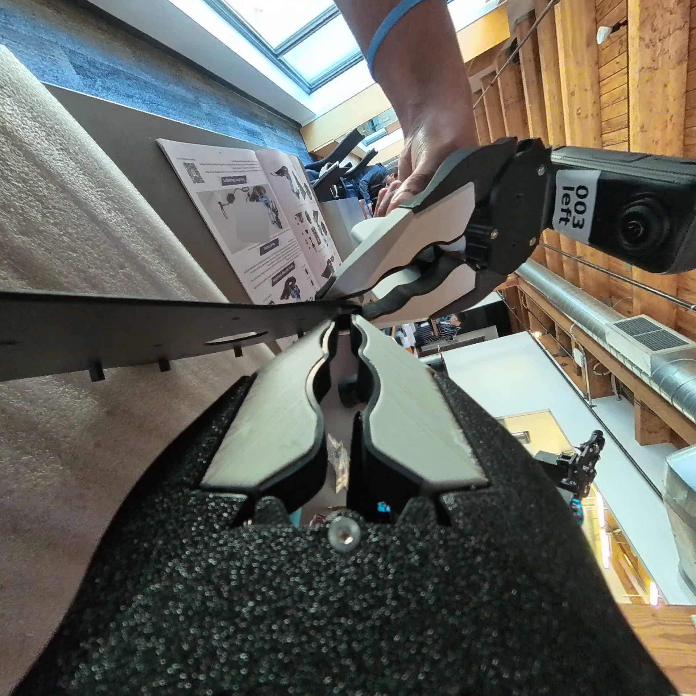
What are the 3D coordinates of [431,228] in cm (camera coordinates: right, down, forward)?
(4.5, -6.4, 15.6)

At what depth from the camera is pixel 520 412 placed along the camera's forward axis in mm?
4940

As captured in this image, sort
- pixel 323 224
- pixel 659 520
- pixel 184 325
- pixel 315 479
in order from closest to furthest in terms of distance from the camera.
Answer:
1. pixel 315 479
2. pixel 184 325
3. pixel 323 224
4. pixel 659 520

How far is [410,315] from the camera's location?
0.585 feet

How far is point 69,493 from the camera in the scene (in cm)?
15.1

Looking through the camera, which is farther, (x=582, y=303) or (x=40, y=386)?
(x=582, y=303)

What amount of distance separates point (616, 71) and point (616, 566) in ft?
18.447

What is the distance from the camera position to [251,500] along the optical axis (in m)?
0.061

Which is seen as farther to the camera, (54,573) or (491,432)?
(54,573)

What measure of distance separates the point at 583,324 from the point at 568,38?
306.0 cm

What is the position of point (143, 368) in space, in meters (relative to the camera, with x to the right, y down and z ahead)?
(-0.141, 0.014, 0.201)

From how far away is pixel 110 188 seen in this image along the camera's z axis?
214 mm

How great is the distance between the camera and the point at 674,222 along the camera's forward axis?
126mm

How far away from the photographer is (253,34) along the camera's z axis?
2.581 m

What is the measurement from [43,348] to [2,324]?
0.040m

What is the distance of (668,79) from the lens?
2.295m

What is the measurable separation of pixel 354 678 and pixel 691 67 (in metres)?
4.066

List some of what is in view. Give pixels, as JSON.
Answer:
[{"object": "open booklet", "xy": [244, 211]}]
